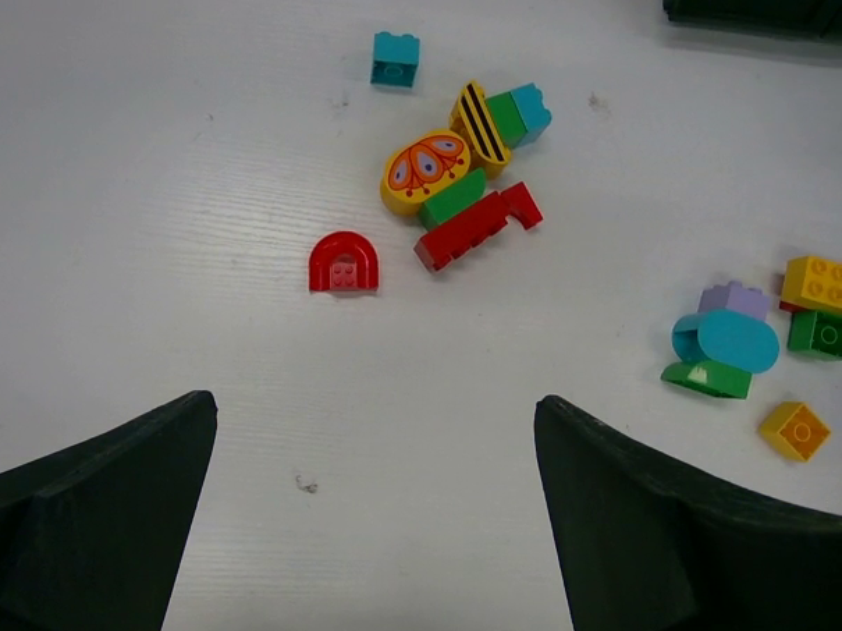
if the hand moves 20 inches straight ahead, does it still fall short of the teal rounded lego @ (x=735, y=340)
No.
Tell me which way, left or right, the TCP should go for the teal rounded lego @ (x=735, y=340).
right
